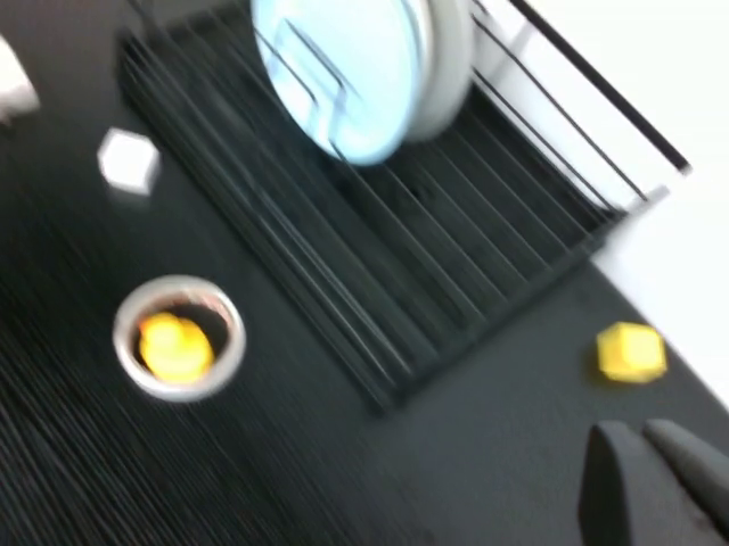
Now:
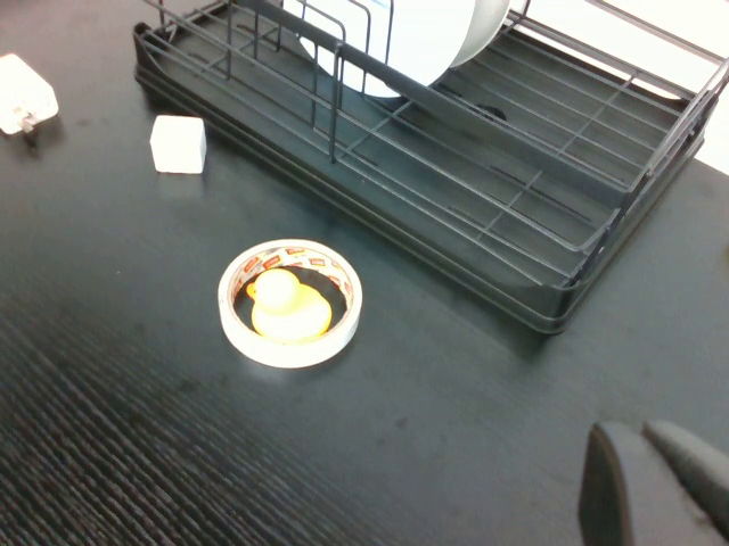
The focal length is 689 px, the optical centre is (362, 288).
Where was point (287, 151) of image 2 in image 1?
[223, 184]
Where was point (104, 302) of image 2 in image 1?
[24, 301]
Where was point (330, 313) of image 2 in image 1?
[209, 358]
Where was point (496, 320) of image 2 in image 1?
[353, 388]
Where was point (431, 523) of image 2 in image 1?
out of view
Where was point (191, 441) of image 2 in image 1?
[66, 447]
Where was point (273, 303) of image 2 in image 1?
[159, 348]
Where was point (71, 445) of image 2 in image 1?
out of view
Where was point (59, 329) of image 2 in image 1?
out of view
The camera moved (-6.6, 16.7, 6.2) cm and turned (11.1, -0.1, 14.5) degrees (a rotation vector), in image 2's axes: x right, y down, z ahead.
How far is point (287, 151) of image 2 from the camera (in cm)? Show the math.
Same point in image 1: (223, 184)
Lens distortion: small
With the camera's turn undone = (223, 184) rotated by (-11.1, 0.1, -14.5) degrees = (220, 355)
Shift in y = 355 - 151 = 204 px
Pixels from centre = 355 - 288 = 67 px
Depth = (focal length · move down - pixels from centre · move ahead) / shift = (689 · 16.7 - 67 · 6.2) / 204 = (11506.3 - 415.4) / 204 = 11090.9 / 204 = 54.4 cm
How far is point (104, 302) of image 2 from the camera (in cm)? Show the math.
Same point in image 1: (24, 301)
Lens distortion: small
With the camera's turn undone = (24, 301) rotated by (-11.1, 0.1, -14.5) degrees = (45, 523)
Shift in y = 523 - 302 = 221 px
Pixels from centre = 523 - 288 = 235 px
Depth = (focal length · move down - pixels from centre · move ahead) / shift = (689 · 16.7 - 235 · 6.2) / 221 = (11506.3 - 1457) / 221 = 10049.3 / 221 = 45.5 cm
